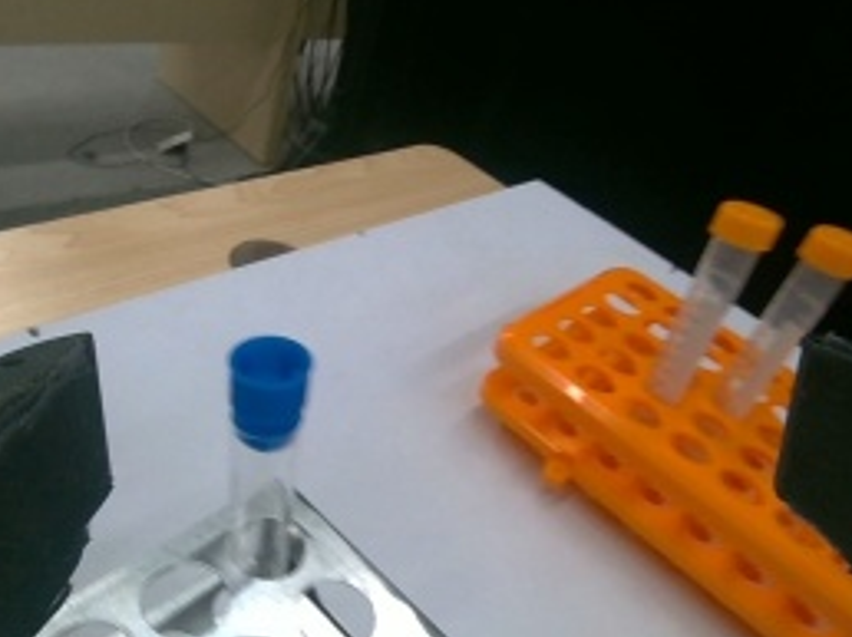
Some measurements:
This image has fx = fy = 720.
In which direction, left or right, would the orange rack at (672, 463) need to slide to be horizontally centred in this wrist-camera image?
left
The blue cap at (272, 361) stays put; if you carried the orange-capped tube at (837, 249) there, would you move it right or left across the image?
left
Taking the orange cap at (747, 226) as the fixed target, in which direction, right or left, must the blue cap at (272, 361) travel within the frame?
right
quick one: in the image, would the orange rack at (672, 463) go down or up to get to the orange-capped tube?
up
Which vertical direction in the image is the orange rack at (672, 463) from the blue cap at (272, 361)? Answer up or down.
down
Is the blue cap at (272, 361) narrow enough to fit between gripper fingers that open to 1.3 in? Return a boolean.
true
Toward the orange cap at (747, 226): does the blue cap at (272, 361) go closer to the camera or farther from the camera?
farther
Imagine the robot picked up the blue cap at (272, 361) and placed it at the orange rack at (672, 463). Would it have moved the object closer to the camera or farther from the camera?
farther
